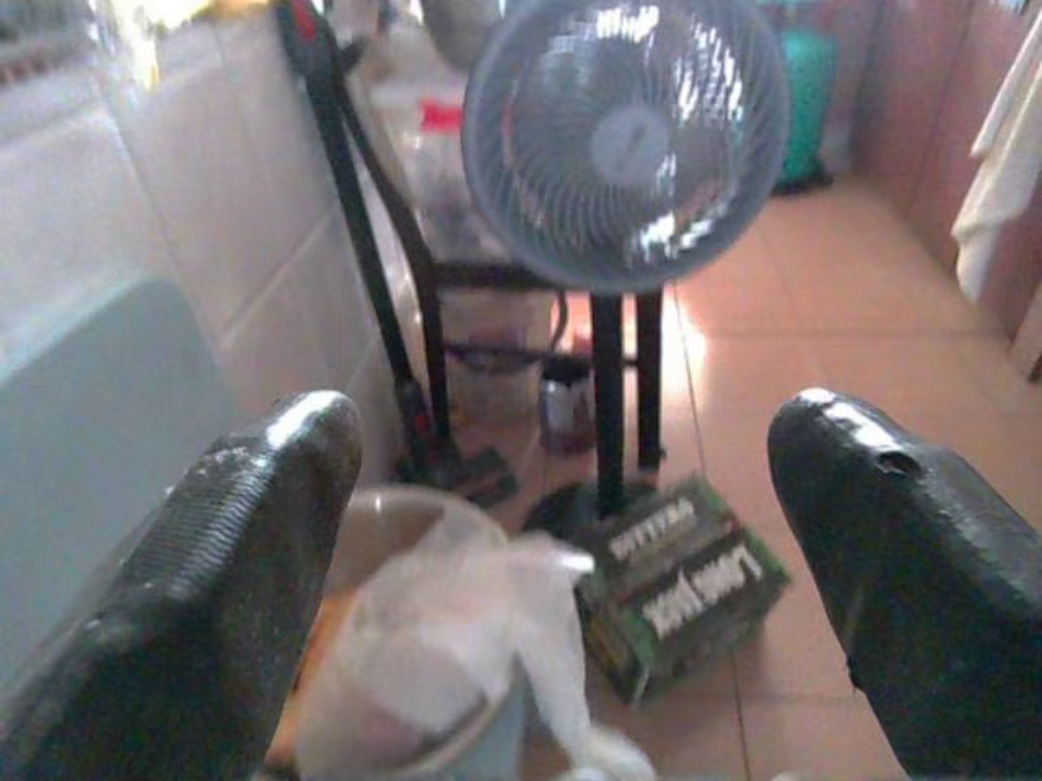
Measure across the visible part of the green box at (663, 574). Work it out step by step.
True size ~ 20.6 cm
Edges: (624, 513), (715, 655)
Size in pixels = sqrt((715 - 624)**2 + (655 - 513)**2) = 169 px
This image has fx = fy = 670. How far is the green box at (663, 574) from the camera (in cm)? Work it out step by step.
Depth = focal length * true size / size in pixels = 670 * 20.6 / 169 = 81.7 cm
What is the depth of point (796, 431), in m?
0.10
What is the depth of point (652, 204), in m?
0.52
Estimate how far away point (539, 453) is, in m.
1.17
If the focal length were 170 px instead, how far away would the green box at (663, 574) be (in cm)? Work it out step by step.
Depth = focal length * true size / size in pixels = 170 * 20.6 / 169 = 20.7 cm
